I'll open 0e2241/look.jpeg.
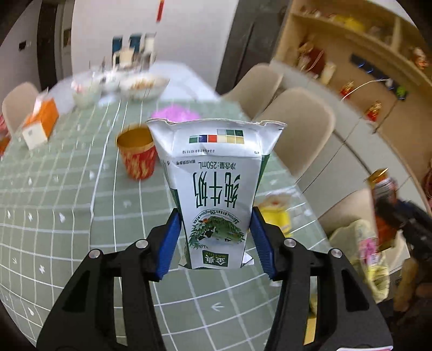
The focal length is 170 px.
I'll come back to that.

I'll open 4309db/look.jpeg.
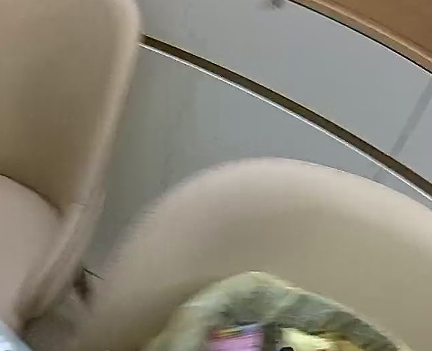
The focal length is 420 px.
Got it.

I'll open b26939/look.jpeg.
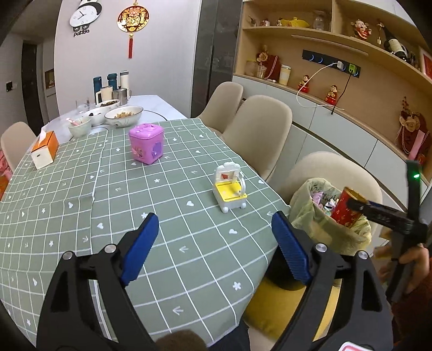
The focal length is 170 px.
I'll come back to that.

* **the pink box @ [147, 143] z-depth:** 38.3 cm
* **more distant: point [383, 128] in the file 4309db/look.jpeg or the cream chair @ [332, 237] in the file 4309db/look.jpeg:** point [383, 128] in the file 4309db/look.jpeg
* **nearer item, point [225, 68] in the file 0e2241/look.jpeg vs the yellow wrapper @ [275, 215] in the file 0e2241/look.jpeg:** the yellow wrapper @ [275, 215] in the file 0e2241/look.jpeg
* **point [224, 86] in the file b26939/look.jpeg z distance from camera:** 129.6 cm
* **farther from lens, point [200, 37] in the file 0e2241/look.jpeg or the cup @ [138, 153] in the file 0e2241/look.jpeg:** point [200, 37] in the file 0e2241/look.jpeg
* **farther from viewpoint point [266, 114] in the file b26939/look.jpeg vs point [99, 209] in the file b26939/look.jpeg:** point [266, 114] in the file b26939/look.jpeg
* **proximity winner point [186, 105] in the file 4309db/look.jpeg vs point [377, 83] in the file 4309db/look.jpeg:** point [377, 83] in the file 4309db/look.jpeg
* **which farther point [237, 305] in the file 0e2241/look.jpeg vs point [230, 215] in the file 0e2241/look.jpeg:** point [237, 305] in the file 0e2241/look.jpeg
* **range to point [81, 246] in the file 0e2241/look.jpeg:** 17.4 cm
